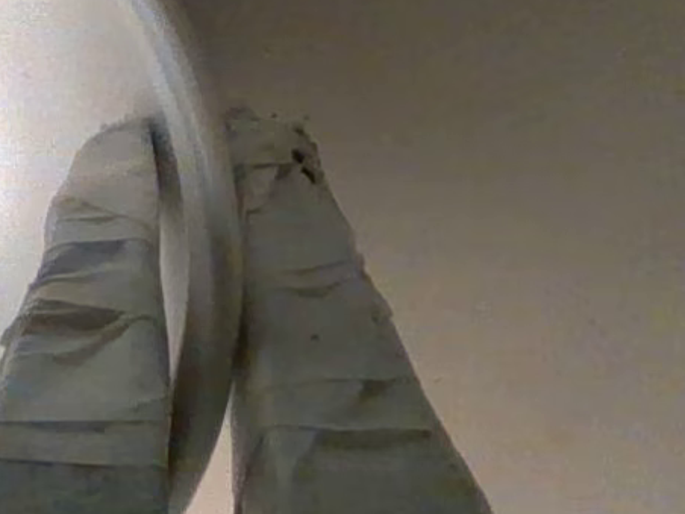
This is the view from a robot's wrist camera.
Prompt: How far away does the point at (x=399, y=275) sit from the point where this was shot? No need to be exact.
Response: 145 millimeters

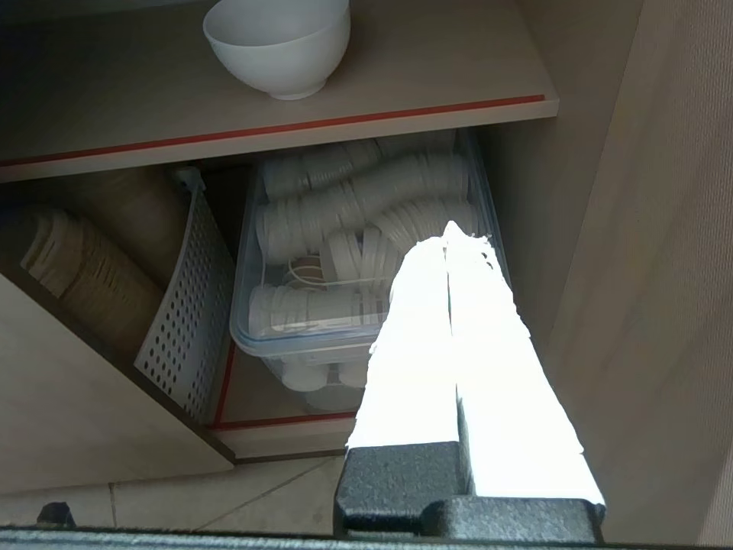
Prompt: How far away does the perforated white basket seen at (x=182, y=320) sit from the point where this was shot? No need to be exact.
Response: 652 millimeters

